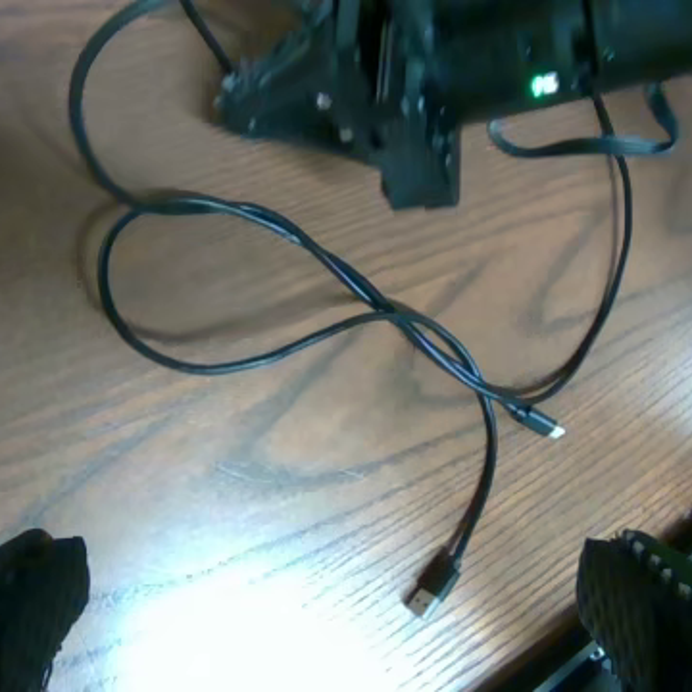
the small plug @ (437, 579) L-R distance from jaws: 0.05 m to the right
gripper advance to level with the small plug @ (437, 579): 0.17 m
